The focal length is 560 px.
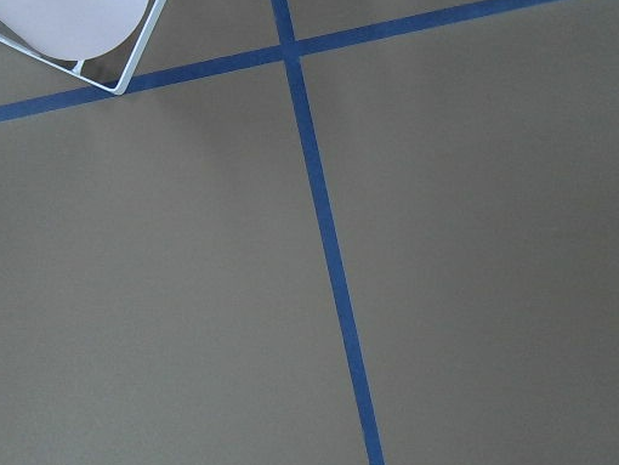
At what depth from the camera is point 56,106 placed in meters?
0.352

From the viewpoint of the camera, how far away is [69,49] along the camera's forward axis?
0.257m

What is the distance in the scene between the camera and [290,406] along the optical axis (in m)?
0.375

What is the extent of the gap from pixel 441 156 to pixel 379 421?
179 mm

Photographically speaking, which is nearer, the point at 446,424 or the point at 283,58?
the point at 283,58

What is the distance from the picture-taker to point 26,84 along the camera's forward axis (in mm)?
350

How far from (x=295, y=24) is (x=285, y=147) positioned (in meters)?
0.078

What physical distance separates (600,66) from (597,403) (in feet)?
0.721

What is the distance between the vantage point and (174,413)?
1.217ft

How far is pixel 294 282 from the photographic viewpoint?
0.369 metres

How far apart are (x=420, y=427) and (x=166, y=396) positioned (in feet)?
0.554

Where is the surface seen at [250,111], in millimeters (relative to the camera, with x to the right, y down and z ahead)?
(-38, -78, 359)

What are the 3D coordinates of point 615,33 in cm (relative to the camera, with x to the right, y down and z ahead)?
(19.5, -12.7, 36.6)

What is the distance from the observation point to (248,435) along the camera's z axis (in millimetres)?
375

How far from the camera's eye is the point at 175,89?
356 mm

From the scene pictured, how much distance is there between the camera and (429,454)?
0.382 meters

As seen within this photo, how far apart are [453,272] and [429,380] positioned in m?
0.073

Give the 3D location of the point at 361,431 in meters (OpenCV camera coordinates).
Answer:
(0.034, 0.132, 0.378)

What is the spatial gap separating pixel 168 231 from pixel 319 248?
99mm

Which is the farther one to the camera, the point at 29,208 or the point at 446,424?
the point at 446,424
